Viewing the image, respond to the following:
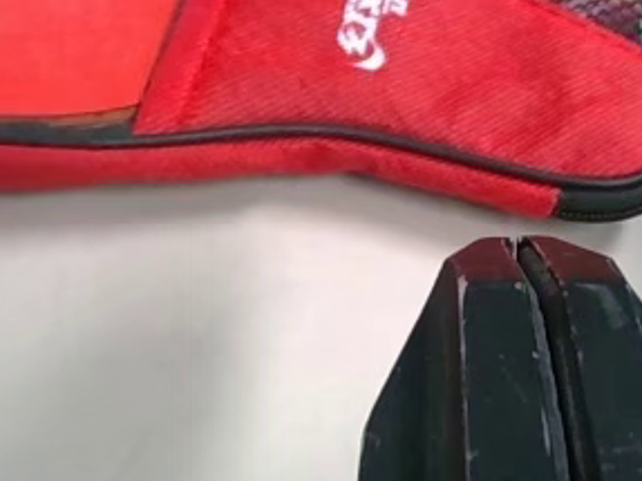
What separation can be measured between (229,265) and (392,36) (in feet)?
0.20

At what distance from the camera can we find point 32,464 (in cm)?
15.6

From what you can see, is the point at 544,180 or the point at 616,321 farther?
the point at 544,180

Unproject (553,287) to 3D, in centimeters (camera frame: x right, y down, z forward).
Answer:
(2.0, 0.4, 7.6)

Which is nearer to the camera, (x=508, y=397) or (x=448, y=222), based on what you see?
(x=508, y=397)

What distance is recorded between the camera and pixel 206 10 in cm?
18.8

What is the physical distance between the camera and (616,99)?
0.650 ft

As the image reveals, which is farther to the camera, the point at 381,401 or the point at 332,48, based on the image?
the point at 332,48

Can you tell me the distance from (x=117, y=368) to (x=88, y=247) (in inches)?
1.05

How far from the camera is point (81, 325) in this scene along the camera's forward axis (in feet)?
0.56

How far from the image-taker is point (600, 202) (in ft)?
0.62

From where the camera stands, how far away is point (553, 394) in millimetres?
66

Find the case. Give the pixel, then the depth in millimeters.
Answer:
(399, 52), 190 millimeters

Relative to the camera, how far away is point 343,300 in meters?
0.18

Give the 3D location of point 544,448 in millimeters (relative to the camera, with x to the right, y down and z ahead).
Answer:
(16, 15, 62)

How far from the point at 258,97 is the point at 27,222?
5.1cm

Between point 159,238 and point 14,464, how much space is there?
5.0cm

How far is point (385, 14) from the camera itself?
194 millimetres
